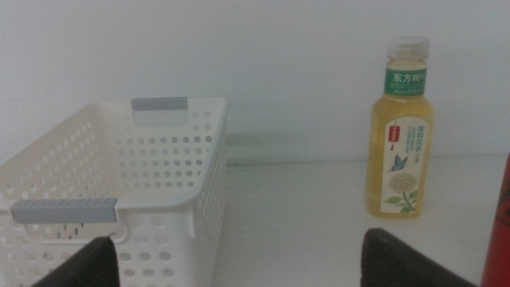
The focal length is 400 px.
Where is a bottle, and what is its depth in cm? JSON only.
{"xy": [402, 109], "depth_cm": 42.9}
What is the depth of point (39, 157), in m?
0.382
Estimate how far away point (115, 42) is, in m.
0.571
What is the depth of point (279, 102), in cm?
60.4
